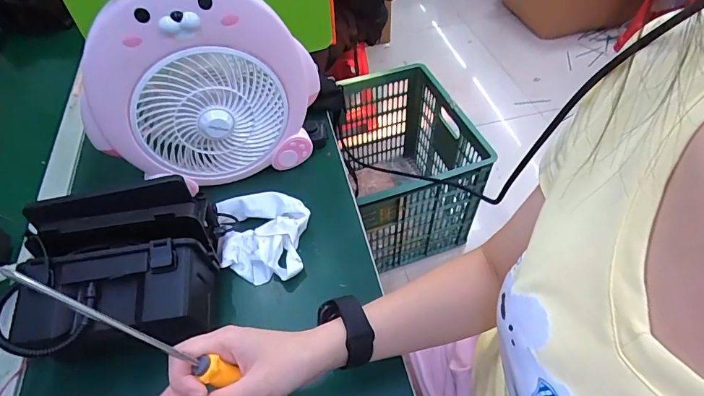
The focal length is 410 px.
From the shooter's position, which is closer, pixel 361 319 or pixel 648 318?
pixel 648 318

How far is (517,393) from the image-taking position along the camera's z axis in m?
0.28

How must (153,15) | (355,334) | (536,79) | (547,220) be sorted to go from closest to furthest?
1. (547,220)
2. (355,334)
3. (153,15)
4. (536,79)

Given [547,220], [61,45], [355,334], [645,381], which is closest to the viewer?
[645,381]

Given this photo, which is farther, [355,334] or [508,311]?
[355,334]

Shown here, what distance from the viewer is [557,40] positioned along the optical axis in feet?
5.89

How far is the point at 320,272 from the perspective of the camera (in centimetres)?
51.6

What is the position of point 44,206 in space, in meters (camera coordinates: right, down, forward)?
(-0.326, 0.009, 0.436)

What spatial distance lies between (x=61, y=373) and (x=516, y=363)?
1.494 feet

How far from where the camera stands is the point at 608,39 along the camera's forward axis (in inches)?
71.00

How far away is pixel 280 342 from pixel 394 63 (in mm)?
1615

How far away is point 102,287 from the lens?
39.6 cm

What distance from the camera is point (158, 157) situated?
20.65 inches

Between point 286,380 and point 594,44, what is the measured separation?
6.586ft

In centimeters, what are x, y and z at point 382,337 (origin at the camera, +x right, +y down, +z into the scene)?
(2.9, 12.9, 38.2)

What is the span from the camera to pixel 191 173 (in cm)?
55.9

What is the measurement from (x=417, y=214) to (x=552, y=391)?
85.8 cm

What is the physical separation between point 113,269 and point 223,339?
0.16 m

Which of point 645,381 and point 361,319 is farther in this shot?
point 361,319

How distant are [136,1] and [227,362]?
351mm

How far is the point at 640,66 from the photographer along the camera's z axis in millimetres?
243

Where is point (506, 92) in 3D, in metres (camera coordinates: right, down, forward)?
(0.625, -0.426, 1.666)

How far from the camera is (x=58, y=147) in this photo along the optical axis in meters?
0.67
